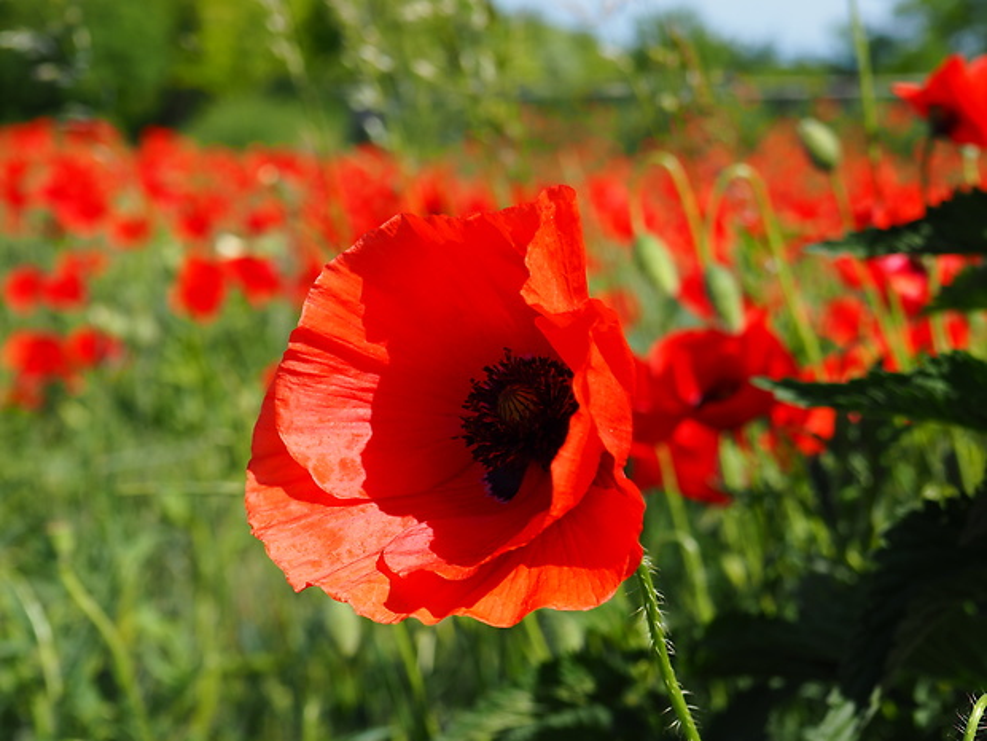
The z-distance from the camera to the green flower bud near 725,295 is 40 centimetres.
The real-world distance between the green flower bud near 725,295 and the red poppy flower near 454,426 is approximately 12 centimetres.
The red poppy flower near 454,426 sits 31 centimetres from the camera.
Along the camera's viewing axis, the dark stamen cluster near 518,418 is 30 centimetres out.
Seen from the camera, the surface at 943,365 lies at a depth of 29 centimetres.
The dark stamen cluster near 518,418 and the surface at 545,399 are 1 centimetre apart.
